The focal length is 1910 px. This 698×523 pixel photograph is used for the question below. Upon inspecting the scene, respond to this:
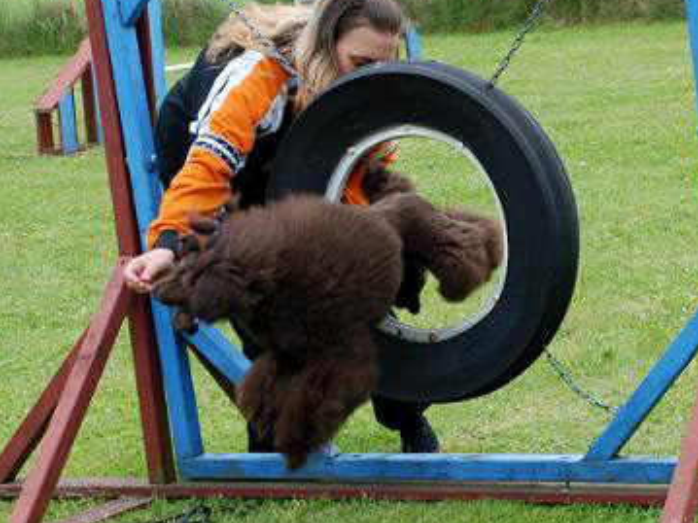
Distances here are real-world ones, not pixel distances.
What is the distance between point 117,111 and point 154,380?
80 cm

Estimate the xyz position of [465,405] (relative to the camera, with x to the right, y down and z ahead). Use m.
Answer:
(0.39, 0.48, 6.35)

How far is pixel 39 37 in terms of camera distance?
66.5 ft

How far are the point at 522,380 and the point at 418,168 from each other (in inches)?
170

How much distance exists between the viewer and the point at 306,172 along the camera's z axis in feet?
16.8

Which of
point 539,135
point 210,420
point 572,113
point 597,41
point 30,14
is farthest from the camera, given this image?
point 30,14

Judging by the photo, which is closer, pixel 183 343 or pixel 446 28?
pixel 183 343

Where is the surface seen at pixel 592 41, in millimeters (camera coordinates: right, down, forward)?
(2105, -1903, 16553)

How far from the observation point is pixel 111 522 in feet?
17.9

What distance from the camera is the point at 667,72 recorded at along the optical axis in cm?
1401

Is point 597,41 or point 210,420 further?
point 597,41

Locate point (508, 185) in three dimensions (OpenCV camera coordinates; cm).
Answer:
(41, -19, 488)

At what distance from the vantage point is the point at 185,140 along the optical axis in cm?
551

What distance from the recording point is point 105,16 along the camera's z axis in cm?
558

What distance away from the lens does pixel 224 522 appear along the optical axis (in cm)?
528

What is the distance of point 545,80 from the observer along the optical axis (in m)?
14.3

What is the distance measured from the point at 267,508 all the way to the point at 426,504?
18.5 inches

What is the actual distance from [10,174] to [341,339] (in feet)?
25.8

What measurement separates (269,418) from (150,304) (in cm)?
90

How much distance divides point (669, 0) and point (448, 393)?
1292 cm

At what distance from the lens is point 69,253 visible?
951cm

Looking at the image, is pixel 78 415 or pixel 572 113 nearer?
pixel 78 415

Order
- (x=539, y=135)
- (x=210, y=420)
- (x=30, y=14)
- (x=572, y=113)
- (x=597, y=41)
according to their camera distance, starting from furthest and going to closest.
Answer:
(x=30, y=14)
(x=597, y=41)
(x=572, y=113)
(x=210, y=420)
(x=539, y=135)
